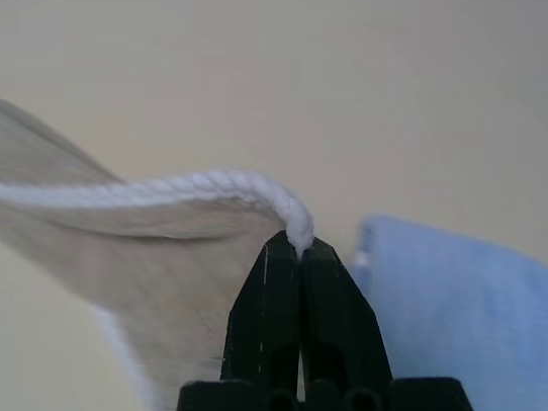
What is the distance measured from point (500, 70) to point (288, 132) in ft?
0.752

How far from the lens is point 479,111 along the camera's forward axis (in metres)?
0.351

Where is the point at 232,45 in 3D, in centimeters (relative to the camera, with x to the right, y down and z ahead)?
(-3.5, -13.1, 32.7)

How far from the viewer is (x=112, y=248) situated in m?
0.188

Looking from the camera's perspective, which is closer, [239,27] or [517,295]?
[517,295]

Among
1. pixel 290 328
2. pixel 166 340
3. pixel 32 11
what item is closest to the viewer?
pixel 290 328

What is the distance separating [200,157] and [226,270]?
0.368 feet

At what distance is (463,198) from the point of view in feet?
0.997

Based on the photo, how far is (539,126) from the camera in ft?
1.176

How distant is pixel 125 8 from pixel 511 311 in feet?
1.145

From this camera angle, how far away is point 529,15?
1.426 feet

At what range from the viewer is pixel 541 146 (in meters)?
0.347

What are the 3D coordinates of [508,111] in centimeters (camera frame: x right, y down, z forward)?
(20.4, -8.2, 35.9)

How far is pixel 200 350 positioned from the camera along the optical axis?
17.8cm

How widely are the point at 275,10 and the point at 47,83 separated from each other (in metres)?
0.202

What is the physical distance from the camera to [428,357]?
0.211 meters

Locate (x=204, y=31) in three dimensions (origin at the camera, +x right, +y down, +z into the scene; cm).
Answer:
(-5.7, -14.3, 32.8)

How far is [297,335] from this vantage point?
0.081 metres

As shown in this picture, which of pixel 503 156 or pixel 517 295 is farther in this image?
pixel 503 156

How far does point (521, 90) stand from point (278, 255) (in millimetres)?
369

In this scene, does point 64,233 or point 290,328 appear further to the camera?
point 64,233

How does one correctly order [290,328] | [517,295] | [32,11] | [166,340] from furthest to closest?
[32,11]
[517,295]
[166,340]
[290,328]

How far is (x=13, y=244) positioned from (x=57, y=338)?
0.053m
